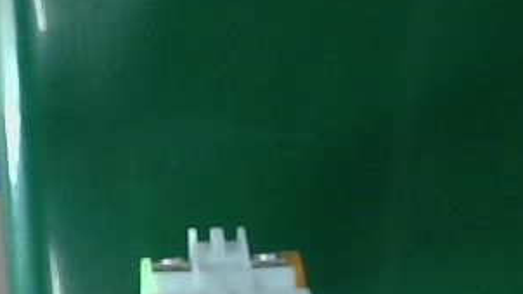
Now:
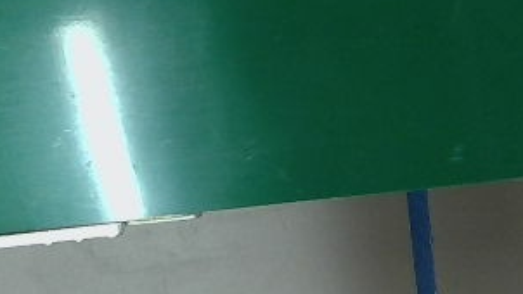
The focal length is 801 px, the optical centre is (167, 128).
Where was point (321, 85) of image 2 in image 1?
out of view
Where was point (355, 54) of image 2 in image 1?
out of view
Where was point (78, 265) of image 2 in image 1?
out of view
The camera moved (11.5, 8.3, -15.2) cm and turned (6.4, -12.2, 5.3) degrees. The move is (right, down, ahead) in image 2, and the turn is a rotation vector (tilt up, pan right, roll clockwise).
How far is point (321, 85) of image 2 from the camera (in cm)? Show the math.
Match in image 1: out of view, so can't triangulate
Depth ≈ 31.8 cm
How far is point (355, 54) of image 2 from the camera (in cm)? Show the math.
Match in image 1: out of view, so can't triangulate
Depth ≈ 31.4 cm
